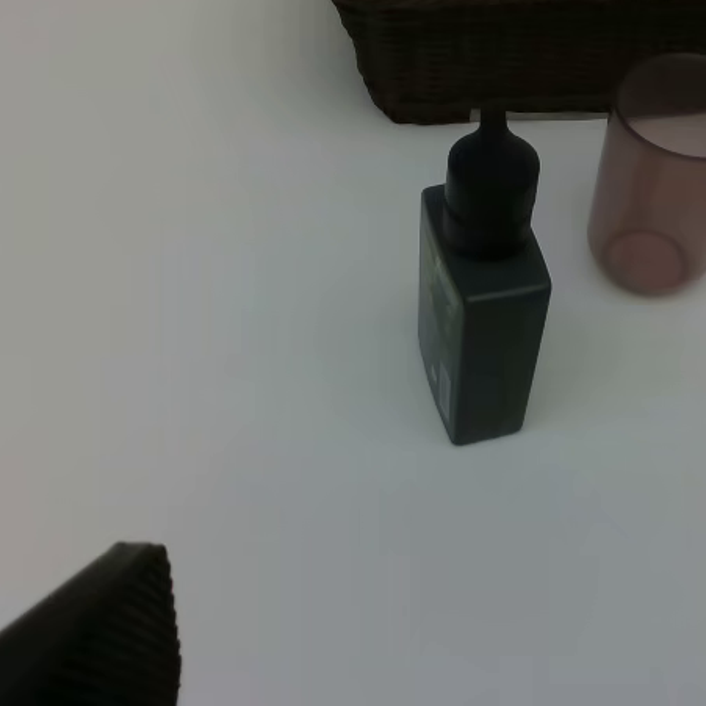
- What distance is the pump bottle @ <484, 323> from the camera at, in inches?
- 13.5 inches
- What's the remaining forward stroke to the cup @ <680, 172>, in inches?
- 11.1 inches
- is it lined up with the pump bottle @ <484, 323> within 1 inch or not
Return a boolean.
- false
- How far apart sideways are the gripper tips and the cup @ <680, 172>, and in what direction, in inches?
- right by 3.5 inches
